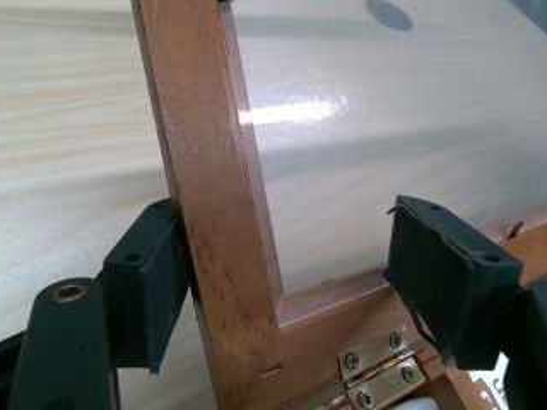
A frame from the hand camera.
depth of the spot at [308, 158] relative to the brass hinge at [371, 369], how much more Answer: 123mm
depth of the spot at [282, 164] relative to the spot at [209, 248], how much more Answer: 118mm
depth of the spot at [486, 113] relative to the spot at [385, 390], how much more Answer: 221mm
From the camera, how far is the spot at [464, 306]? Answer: 69mm
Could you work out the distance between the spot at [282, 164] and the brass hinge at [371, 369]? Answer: 129mm
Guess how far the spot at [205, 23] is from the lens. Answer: 88mm
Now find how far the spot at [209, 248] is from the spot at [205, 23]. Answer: 54mm
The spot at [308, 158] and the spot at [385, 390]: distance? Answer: 142mm
